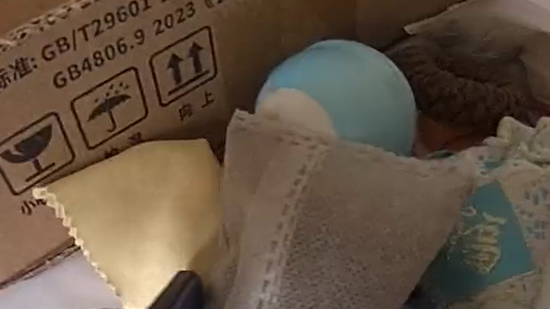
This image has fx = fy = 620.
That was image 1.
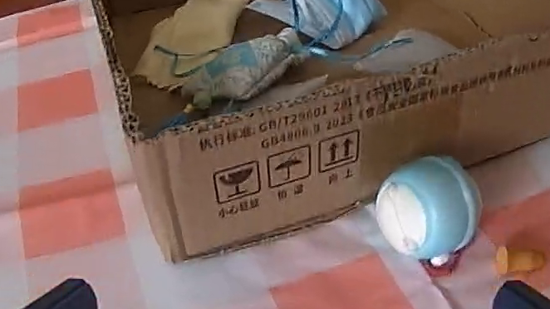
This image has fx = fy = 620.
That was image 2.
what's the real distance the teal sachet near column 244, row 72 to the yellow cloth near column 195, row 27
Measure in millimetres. 87
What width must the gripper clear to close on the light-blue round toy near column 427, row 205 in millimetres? 47
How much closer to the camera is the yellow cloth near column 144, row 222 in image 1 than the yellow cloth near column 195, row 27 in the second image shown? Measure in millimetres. 235
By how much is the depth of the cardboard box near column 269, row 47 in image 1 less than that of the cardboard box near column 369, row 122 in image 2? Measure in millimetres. 87
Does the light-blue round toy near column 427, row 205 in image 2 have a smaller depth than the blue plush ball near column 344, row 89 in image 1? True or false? False.
